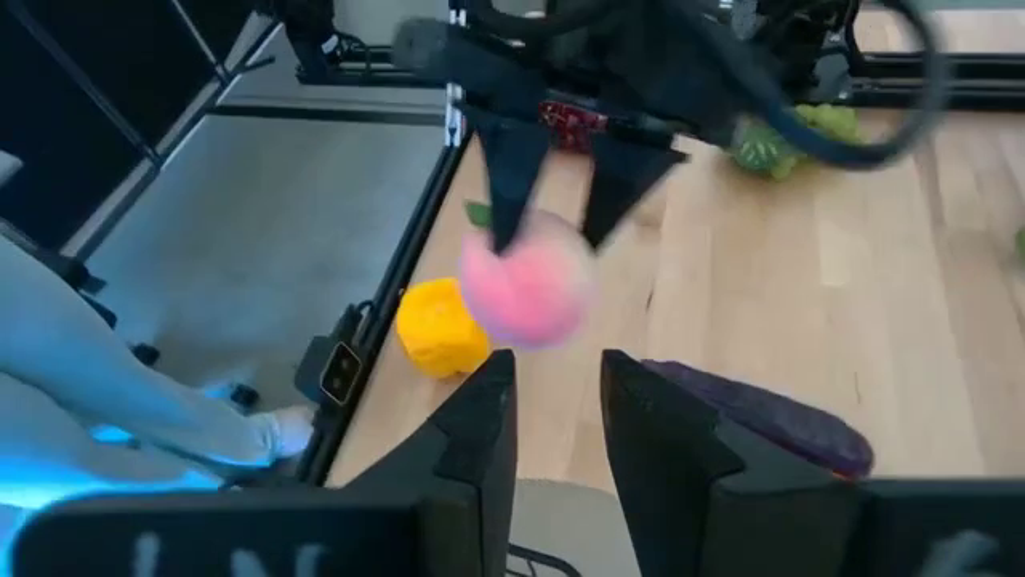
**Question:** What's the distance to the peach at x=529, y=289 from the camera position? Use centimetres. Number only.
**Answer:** 25.8

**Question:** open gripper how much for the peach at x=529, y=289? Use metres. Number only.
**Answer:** 0.071

